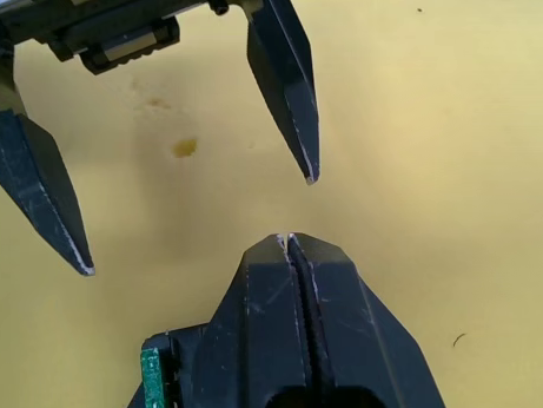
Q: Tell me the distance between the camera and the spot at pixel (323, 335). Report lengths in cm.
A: 6.6
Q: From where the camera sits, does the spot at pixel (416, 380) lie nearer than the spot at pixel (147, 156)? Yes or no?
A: Yes
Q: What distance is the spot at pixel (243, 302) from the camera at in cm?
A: 7.2
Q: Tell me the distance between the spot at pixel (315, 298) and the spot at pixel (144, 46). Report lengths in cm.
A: 13.2
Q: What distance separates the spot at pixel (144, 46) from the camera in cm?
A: 16.9
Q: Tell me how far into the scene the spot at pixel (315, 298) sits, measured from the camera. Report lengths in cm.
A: 7.2
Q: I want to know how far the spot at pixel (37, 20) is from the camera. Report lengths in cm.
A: 13.8
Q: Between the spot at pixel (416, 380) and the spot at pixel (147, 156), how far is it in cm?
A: 16.1
